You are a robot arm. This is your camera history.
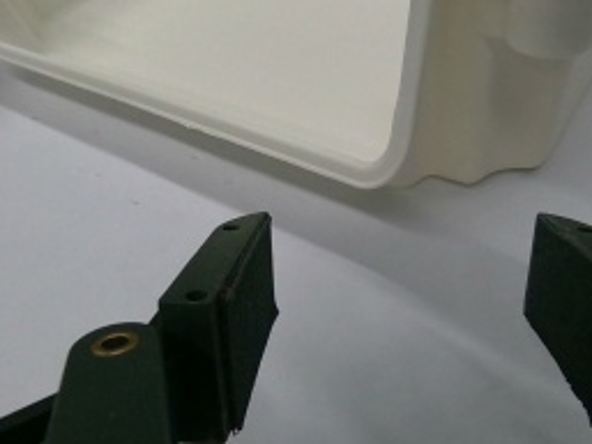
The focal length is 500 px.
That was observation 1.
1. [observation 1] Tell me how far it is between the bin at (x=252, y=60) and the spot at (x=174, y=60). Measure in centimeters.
4.0cm
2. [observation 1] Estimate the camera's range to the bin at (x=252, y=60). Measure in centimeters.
22.7cm
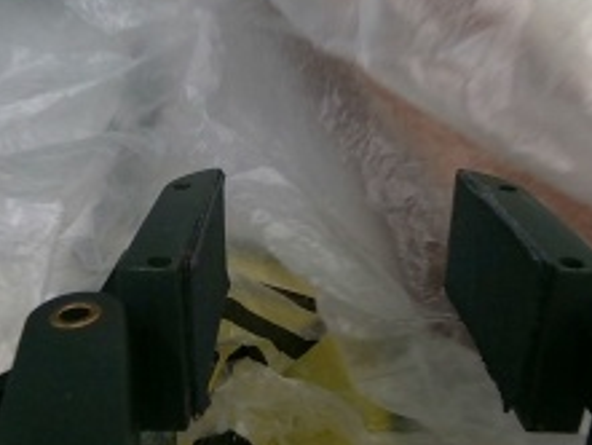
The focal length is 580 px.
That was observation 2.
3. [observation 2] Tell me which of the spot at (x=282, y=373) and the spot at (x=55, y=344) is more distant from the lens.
the spot at (x=282, y=373)
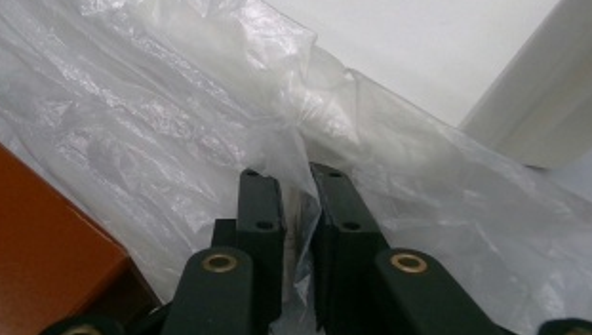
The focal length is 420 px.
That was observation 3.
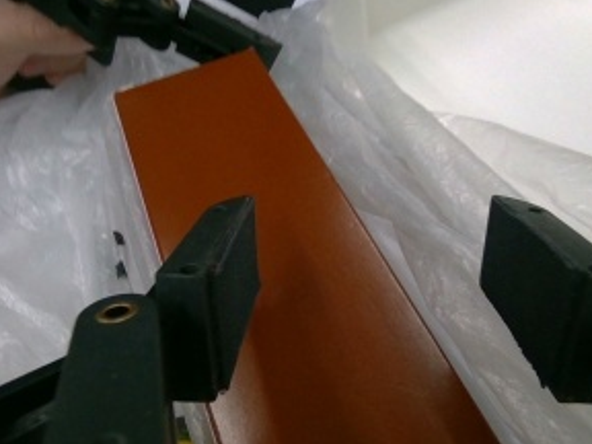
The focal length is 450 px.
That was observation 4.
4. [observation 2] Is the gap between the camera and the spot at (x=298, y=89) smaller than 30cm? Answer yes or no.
yes
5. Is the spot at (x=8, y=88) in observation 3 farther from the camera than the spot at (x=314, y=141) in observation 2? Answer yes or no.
no
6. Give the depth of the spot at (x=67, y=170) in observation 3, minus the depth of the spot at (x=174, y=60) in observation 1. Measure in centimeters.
-14.2cm
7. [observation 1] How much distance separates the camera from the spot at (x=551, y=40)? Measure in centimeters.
9.6cm
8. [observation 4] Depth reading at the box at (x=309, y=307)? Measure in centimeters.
12.2cm
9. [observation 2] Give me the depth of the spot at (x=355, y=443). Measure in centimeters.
13.2cm
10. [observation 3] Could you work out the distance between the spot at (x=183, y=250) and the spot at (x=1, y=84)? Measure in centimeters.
9.1cm
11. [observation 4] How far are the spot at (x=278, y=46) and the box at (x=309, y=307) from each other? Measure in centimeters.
11.6cm
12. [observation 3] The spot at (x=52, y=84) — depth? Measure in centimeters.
11.9cm
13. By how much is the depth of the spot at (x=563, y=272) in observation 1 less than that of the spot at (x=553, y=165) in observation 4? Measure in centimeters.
10.0cm
